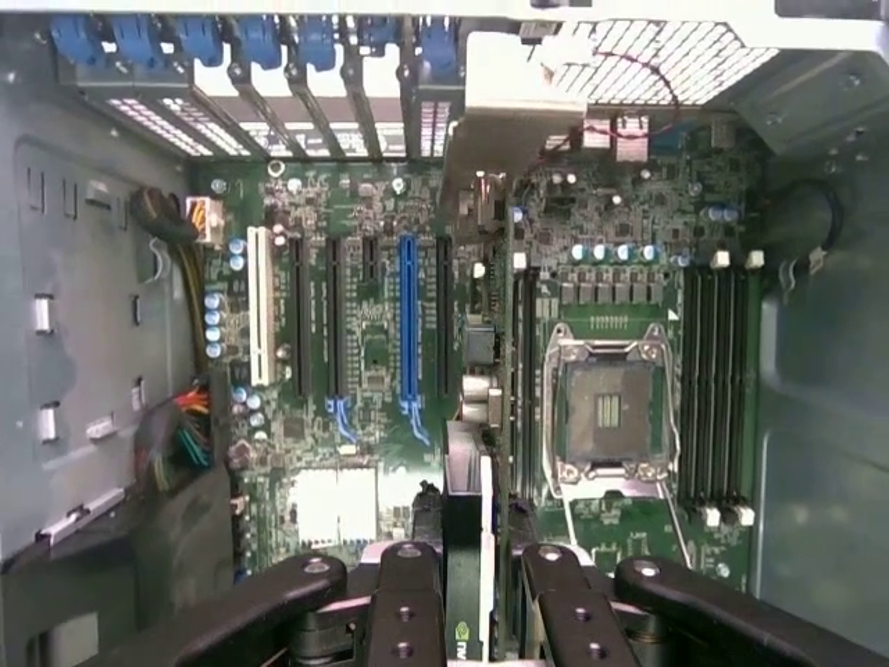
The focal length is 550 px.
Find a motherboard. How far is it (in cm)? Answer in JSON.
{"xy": [366, 325], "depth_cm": 31.3}
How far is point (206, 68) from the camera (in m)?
0.196
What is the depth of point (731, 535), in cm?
33.0
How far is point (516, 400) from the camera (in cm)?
31.6
